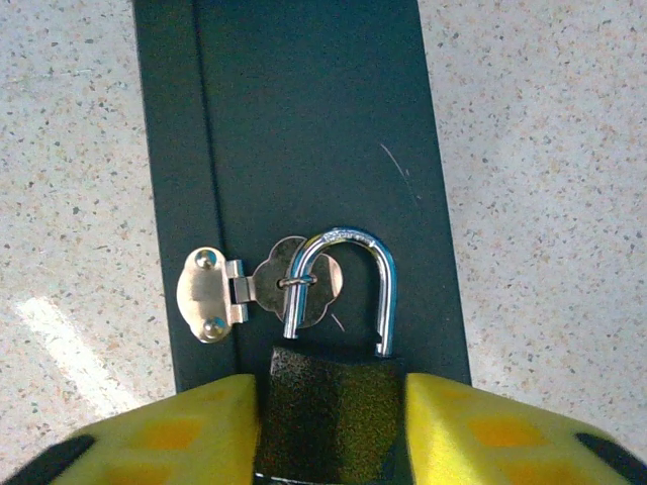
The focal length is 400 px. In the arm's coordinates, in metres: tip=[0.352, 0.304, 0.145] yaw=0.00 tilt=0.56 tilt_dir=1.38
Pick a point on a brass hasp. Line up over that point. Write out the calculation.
Brass hasp: at (218, 295)
Spot straight below the gripper: (330, 393)
Error right in the image ~ -0.026 m
Error up in the image ~ 0.024 m
Image right, in the arm's axes = (cos(yaw), sin(yaw)) = (cos(0.00), sin(0.00)) = (1.000, 0.000)
Image up, in the arm's axes = (-sin(yaw), cos(yaw)) = (0.000, 1.000)
Move = error right * image right + error up * image up = -0.026 * (1.000, 0.000) + 0.024 * (0.000, 1.000) = (-0.026, 0.024) m
Target = tip + move = (0.352, 0.304) + (-0.026, 0.024) = (0.326, 0.328) m
Distance to move = sqrt((-0.026)**2 + 0.024**2) = 0.035 m
Lined up before moving (within 0.02 m)? 0.035 >= 0.02, so no
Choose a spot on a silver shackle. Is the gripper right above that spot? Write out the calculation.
Silver shackle: at (387, 283)
Spot straight below the gripper: (330, 393)
Error right in the image ~ 0.015 m
Error up in the image ~ 0.026 m
Image right, in the arm's axes = (cos(yaw), sin(yaw)) = (cos(0.00), sin(0.00)) = (1.000, 0.000)
Image up, in the arm's axes = (-sin(yaw), cos(yaw)) = (0.000, 1.000)
Move = error right * image right + error up * image up = 0.015 * (1.000, 0.000) + 0.026 * (0.000, 1.000) = (0.015, 0.026) m
Target = tip + move = (0.352, 0.304) + (0.015, 0.026) = (0.367, 0.330) m
Distance to move = sqrt(0.015**2 + 0.026**2) = 0.030 m
Lined up (within 0.02 m)? 0.030 >= 0.02, so no
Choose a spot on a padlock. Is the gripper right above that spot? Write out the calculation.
Padlock: at (334, 370)
Spot straight below the gripper: (330, 393)
Error right in the image ~ 0.001 m
Error up in the image ~ 0.007 m
Image right, in the arm's axes = (cos(yaw), sin(yaw)) = (cos(0.00), sin(0.00)) = (1.000, 0.000)
Image up, in the arm's axes = (-sin(yaw), cos(yaw)) = (0.000, 1.000)
Move = error right * image right + error up * image up = 0.001 * (1.000, 0.000) + 0.007 * (0.000, 1.000) = (0.001, 0.007) m
Target = tip + move = (0.352, 0.304) + (0.001, 0.007) = (0.353, 0.311) m
Distance to move = sqrt(0.001**2 + 0.007**2) = 0.007 m
Lined up (within 0.02 m)? 0.007 < 0.02, so yes
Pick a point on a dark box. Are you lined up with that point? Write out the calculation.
Dark box: at (303, 121)
Spot straight below the gripper: (330, 393)
Error right in the image ~ -0.006 m
Error up in the image ~ 0.069 m
Image right, in the arm's axes = (cos(yaw), sin(yaw)) = (cos(0.00), sin(0.00)) = (1.000, 0.000)
Image up, in the arm's axes = (-sin(yaw), cos(yaw)) = (0.000, 1.000)
Move = error right * image right + error up * image up = -0.006 * (1.000, 0.000) + 0.069 * (0.000, 1.000) = (-0.006, 0.069) m
Target = tip + move = (0.352, 0.304) + (-0.006, 0.069) = (0.346, 0.373) m
Distance to move = sqrt((-0.006)**2 + 0.069**2) = 0.069 m
Lined up (within 0.02 m)? 0.069 >= 0.02, so no
